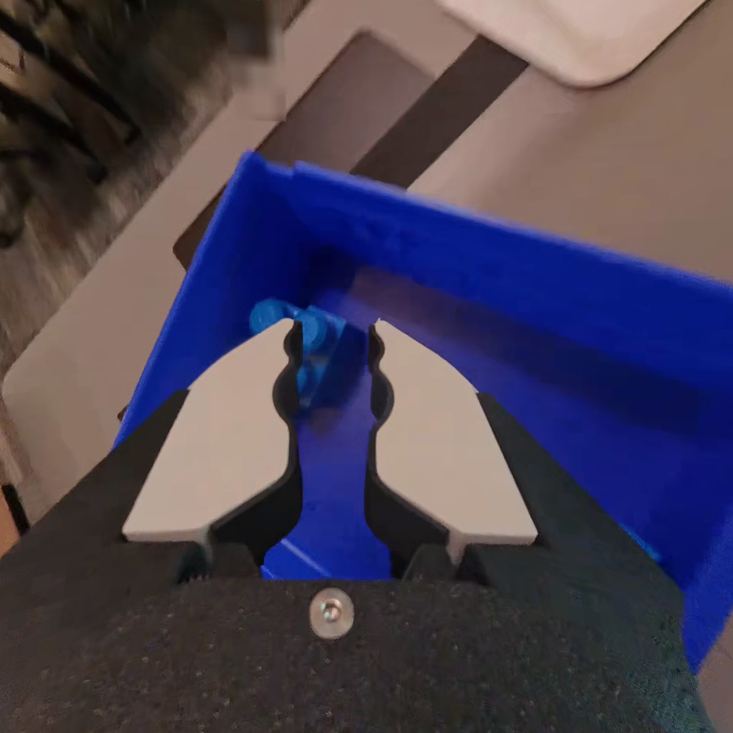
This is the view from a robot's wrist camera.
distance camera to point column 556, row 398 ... 24.3 centimetres.
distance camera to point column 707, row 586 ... 17.8 centimetres.
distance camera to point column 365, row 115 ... 29.6 centimetres.
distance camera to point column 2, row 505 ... 33.0 centimetres.
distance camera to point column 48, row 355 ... 37.7 centimetres.
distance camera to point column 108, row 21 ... 142.7 centimetres.
